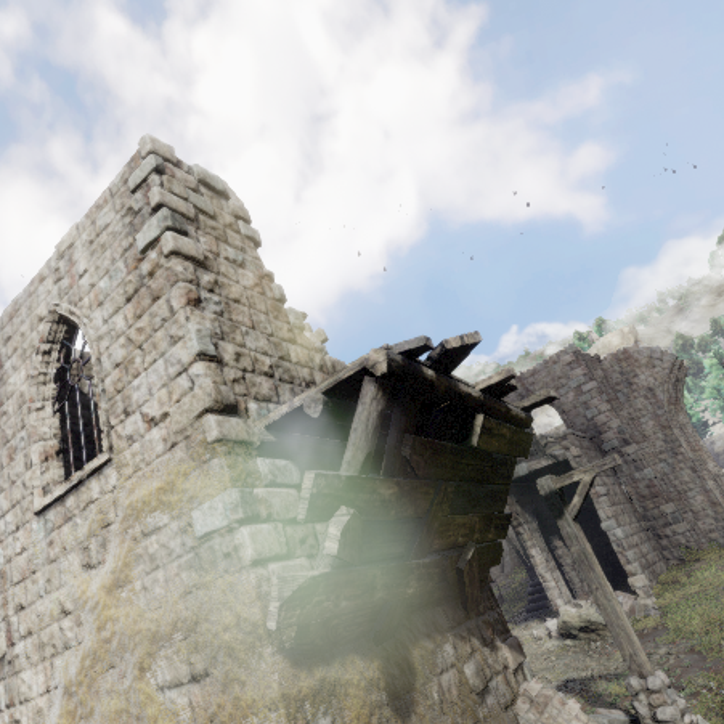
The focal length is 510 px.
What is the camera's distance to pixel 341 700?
5067 millimetres

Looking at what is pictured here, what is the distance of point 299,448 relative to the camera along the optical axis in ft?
21.6

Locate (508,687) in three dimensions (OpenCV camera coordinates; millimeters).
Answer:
(2194, 5013, 8009)

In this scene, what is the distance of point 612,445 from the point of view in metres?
25.5

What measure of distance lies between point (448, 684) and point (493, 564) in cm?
285

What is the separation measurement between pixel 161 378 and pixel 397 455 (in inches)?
123

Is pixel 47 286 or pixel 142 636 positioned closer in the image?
pixel 142 636

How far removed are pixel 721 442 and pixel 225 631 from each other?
75956mm

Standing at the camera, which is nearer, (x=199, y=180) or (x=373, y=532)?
(x=373, y=532)

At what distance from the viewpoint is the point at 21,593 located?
7179mm

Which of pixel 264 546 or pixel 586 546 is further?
pixel 586 546

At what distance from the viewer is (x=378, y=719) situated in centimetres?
534

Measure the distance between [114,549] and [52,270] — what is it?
17.7 ft

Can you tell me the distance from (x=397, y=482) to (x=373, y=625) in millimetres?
1763

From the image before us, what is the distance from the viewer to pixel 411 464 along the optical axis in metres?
6.00

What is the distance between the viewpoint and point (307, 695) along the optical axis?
15.5 feet

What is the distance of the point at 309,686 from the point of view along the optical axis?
4.81 metres

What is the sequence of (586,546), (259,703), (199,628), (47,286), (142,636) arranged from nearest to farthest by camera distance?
(259,703)
(199,628)
(142,636)
(47,286)
(586,546)

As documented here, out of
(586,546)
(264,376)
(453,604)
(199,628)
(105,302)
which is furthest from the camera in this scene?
(586,546)

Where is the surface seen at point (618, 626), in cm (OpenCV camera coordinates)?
(443, 466, 942)

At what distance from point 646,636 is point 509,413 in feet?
38.2

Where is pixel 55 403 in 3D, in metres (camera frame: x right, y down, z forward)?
(-5.24, 0.71, 8.17)

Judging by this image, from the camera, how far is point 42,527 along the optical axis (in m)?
7.22
